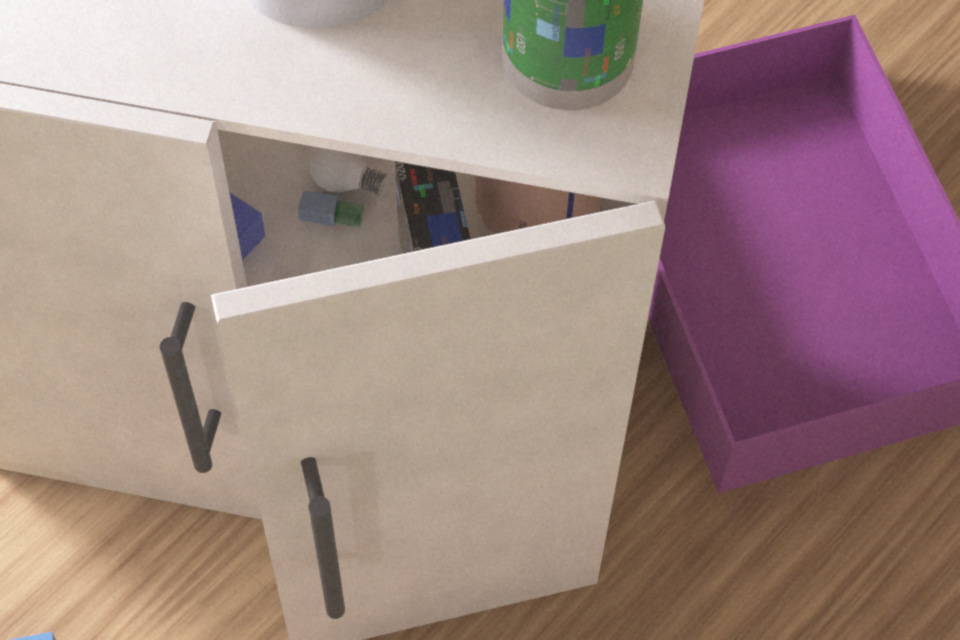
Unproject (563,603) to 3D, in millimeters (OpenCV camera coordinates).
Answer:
(54, 184, 1211)

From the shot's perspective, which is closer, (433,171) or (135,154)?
(135,154)

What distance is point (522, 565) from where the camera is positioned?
1.152m

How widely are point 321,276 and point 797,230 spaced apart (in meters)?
0.613

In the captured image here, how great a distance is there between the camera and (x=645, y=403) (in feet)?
4.205

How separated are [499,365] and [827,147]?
557 mm

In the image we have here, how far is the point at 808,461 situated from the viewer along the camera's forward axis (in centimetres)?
125.0

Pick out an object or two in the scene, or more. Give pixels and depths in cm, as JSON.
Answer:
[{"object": "bulb", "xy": [346, 172], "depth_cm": 106.9}]

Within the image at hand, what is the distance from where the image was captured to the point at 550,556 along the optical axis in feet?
3.775

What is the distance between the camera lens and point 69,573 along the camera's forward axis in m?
1.217

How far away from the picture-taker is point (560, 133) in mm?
850

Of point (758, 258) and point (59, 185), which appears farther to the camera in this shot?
point (758, 258)

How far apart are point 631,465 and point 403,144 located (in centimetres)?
47.0

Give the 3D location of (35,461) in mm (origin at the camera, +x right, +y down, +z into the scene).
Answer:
(-291, 93, 1225)

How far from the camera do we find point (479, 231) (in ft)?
3.545

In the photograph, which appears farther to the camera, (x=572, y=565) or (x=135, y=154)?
(x=572, y=565)

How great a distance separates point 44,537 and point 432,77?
20.35 inches

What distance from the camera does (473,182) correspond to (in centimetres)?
109.7
